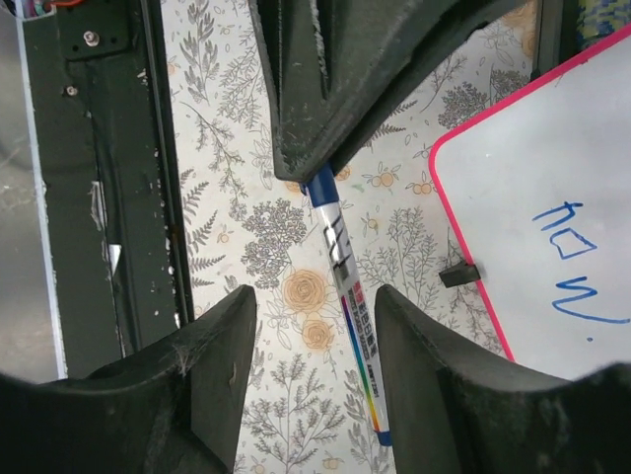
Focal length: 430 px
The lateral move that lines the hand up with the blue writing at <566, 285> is 7.1 inches right.
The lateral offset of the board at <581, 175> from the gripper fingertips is 6.8 inches right.
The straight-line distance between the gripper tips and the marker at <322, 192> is 1.6 inches.
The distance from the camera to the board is 10.9 inches.
